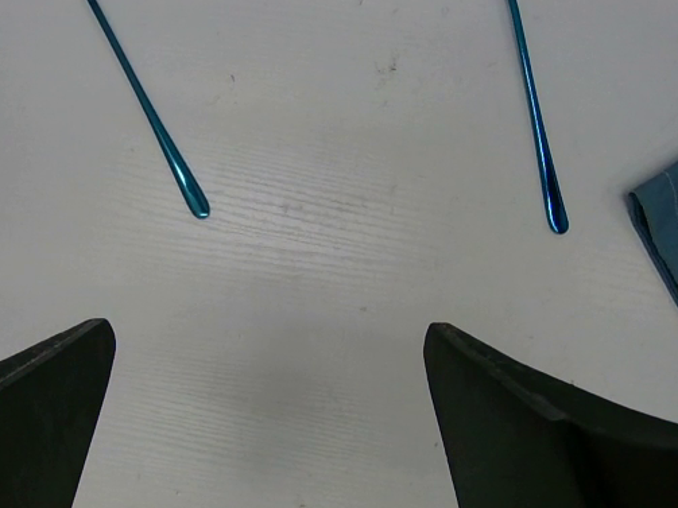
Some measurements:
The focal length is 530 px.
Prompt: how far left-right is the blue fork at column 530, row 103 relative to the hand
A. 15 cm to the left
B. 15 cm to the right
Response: B. 15 cm to the right

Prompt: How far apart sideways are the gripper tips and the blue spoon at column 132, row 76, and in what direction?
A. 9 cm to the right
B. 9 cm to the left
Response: B. 9 cm to the left

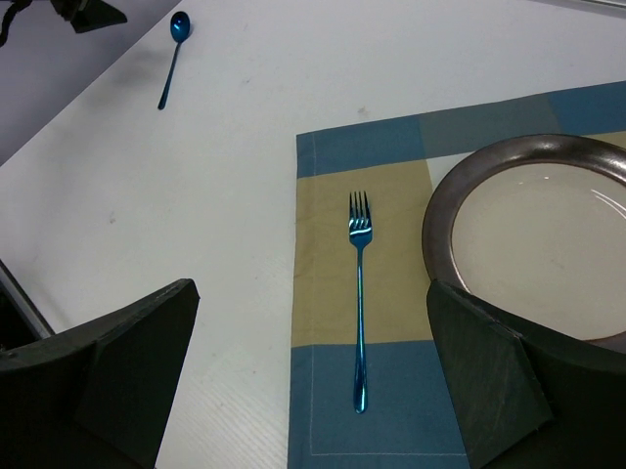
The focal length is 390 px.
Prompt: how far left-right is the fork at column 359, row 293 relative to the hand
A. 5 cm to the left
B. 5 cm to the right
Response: B. 5 cm to the right

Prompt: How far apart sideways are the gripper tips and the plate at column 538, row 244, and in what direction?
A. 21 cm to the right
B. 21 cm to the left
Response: A. 21 cm to the right

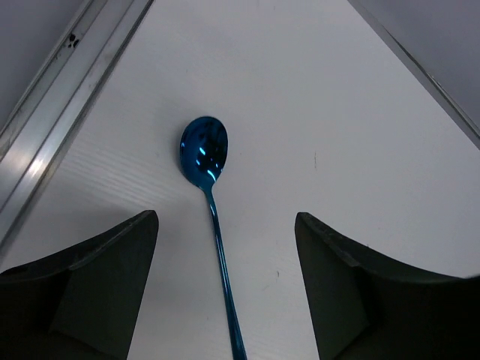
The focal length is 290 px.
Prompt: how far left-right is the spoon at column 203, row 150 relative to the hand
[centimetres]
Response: 2 cm to the left

